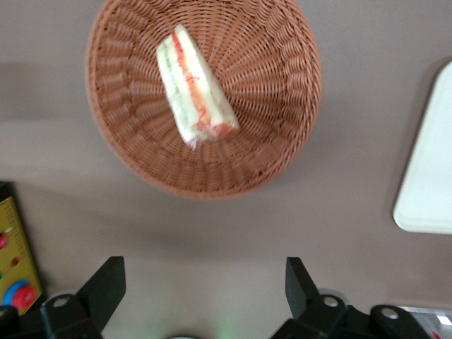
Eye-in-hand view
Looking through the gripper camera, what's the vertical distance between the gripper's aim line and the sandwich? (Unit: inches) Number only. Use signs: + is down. -4.7
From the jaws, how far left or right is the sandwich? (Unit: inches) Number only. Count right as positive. -0.9
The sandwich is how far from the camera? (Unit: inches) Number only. 11.6
